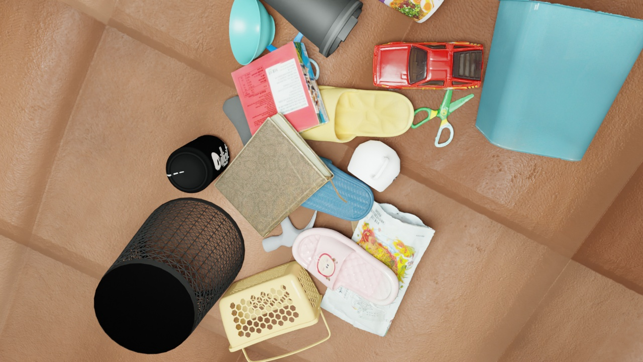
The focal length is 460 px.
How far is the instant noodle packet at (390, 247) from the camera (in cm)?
89.4
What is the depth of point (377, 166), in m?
0.786
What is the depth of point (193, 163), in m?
0.788
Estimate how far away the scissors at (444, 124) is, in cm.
84.9
